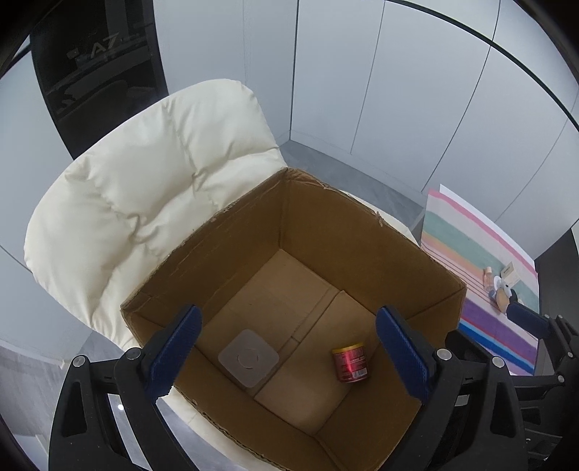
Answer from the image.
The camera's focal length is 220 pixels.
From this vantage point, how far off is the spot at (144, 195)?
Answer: around 296 millimeters
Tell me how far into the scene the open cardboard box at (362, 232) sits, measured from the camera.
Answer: around 278 millimeters
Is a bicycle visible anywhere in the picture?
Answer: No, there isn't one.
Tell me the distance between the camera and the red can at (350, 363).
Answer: around 308 millimeters
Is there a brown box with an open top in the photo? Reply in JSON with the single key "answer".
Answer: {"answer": "yes"}
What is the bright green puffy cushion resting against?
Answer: The puffy cushion is cream rather than bright green, and it rests against the brown box.
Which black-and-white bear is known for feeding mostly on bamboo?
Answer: The giant panda feeds mostly on bamboo.
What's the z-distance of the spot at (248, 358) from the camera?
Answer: around 321 millimeters
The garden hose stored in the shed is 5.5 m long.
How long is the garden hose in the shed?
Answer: The garden hose is 5.5 m long.
